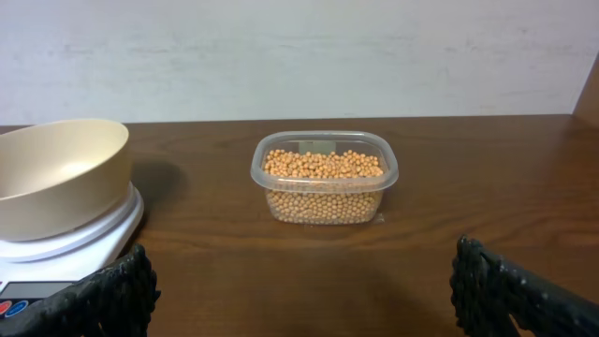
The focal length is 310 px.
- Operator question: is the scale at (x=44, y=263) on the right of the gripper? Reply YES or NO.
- NO.
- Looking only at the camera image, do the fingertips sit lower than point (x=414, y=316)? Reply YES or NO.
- NO.
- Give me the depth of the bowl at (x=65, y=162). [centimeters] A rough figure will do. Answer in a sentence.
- From where the picture was taken, the bowl at (x=65, y=162) is about 38 cm away.
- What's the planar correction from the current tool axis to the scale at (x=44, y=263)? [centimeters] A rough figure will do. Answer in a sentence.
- In the gripper's own frame, pointing the fingers straight at the scale at (x=44, y=263) calls for a shift of 24 cm to the left and 13 cm down.
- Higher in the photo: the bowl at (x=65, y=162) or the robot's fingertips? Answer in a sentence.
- In the photo, the bowl at (x=65, y=162) appears higher than the robot's fingertips.
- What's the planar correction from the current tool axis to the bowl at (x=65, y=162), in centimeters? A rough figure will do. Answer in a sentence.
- The sideways and vertical offset from the gripper's axis to the bowl at (x=65, y=162) is 29 cm to the left and 8 cm down.
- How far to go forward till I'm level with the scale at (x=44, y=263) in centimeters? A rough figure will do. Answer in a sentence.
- The scale at (x=44, y=263) lies ahead of the gripper tips, along the gripper axis, by 15 cm.
